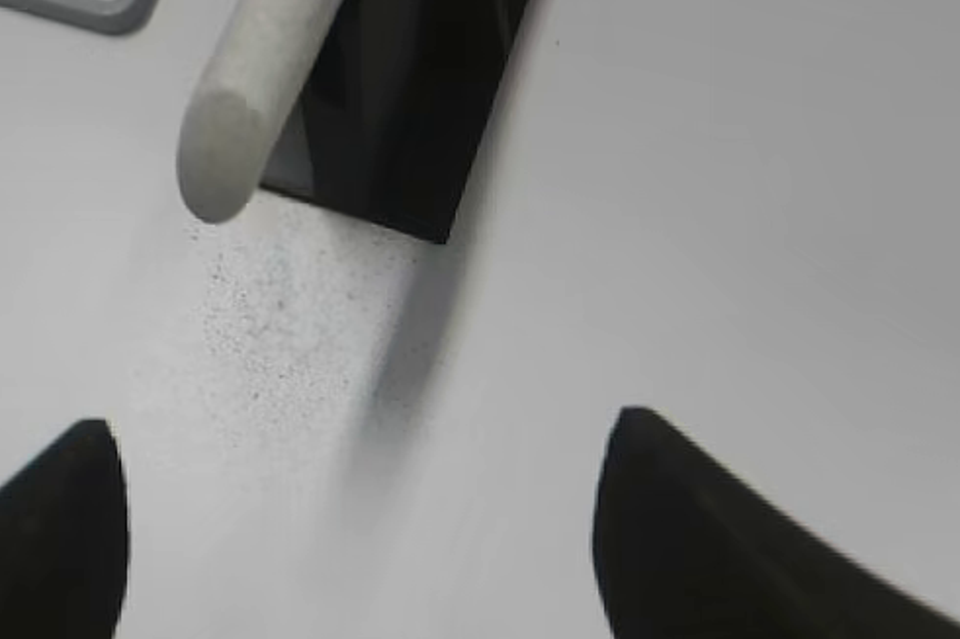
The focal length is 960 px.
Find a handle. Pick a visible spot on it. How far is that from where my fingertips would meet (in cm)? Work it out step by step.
Where the fingertips would meet: pixel (366, 493), depth ≈ 12.1 cm
Handle: pixel (261, 65), depth ≈ 18.8 cm
Ahead = object depth − fingertip depth = 18.8 − 12.1 = 6.7 cm
Right of the fingertips ≈ -2.1 cm
Down from the fingertips ≈ -7.0 cm
Total distance = √(ahead² + right² + down²) = √(6.7² + (-2.1)² + (-7.0)²) = 9.9 cm
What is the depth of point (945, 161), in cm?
34.2
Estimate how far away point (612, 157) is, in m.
0.34
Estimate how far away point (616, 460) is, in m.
0.11
